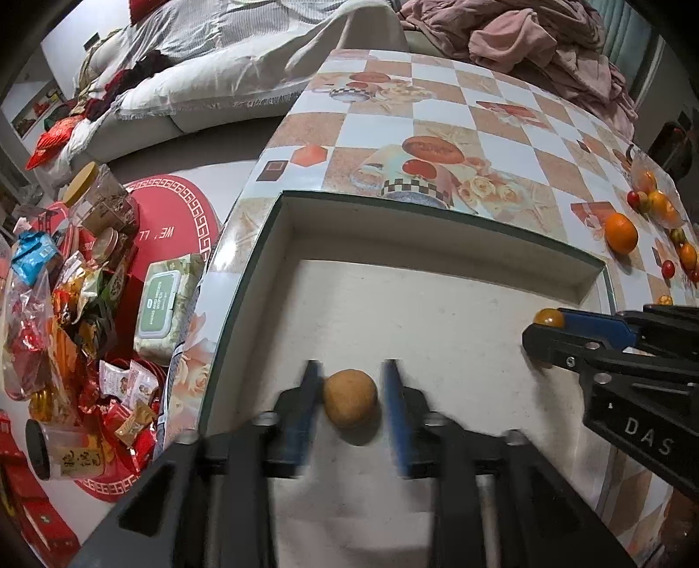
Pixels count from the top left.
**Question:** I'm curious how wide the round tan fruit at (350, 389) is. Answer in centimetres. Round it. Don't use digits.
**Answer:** Two centimetres

